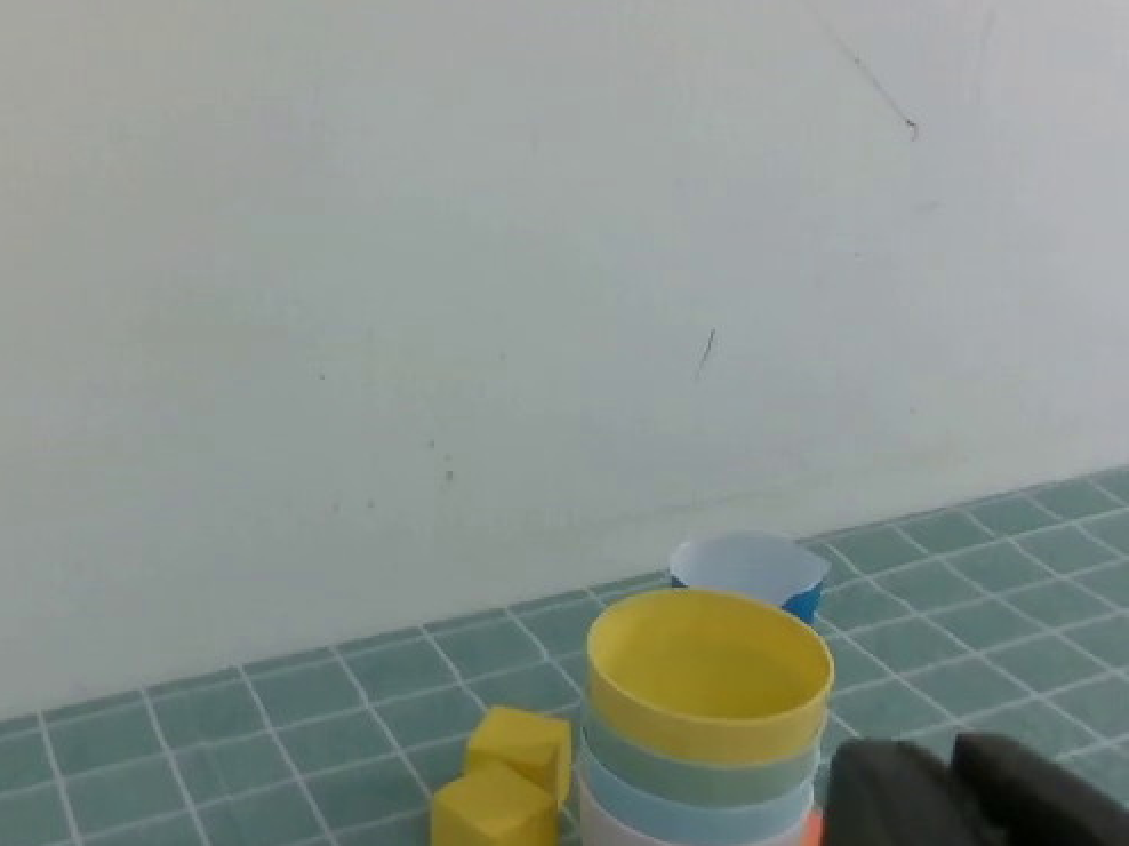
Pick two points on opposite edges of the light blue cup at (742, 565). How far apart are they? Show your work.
Actual size ≈ 5.5 cm
Opposite edges: (678, 548), (822, 587)
Apparent size = √((822 − 678)² + (587 − 548)²) = 149 px
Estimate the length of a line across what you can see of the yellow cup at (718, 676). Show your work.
Actual size ≈ 7.5 cm
Opposite edges: (590, 665), (831, 687)
Apparent size = √((831 − 590)² + (687 − 665)²) = 242 px
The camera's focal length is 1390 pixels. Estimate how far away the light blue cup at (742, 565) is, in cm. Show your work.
Distance from the camera = focal length × actual size / apparent size = 1390 × 5.5 / 149 = 51.3 cm
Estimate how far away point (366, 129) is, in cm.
61.8
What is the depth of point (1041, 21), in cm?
73.5
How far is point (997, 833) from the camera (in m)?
0.096
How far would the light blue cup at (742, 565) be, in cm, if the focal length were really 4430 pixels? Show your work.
Distance from the camera = focal length × actual size / apparent size = 4430 × 5.5 / 149 = 163.5 cm
